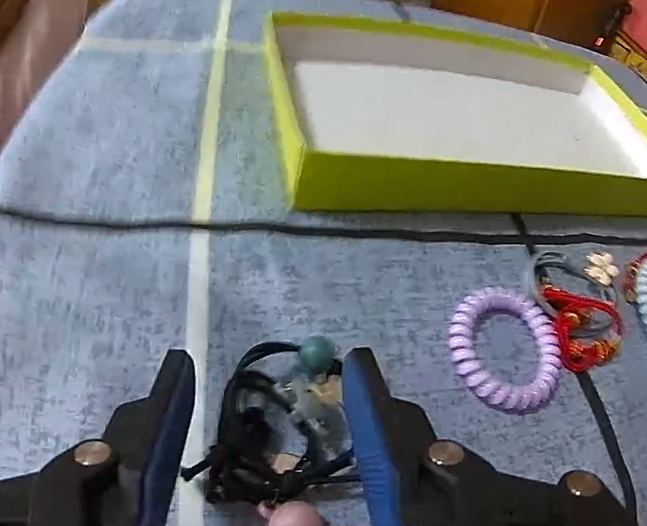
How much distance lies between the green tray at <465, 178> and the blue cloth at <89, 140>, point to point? 182 millimetres.
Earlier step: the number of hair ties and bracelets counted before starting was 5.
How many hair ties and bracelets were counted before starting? 5 items
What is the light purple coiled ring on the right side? It looks like a spiral hair tie.
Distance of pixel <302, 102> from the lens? 262 millimetres.
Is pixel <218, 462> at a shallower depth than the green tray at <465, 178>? Yes.
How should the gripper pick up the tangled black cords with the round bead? Close the jaws gently around the whole bundle and lift slowly so no loose strand slips out or snags.
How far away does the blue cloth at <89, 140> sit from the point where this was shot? 211 millimetres.
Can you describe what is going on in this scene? A gripper with black and blue jaws is positioned around a bundle of dark cords with a teal bead, and a fingertip shows at the bottom edge. An open, empty box with a white inside sits behind it on a blue-grey fabric surface. To the right are a purple coiled band and some other small bands, including a red one.
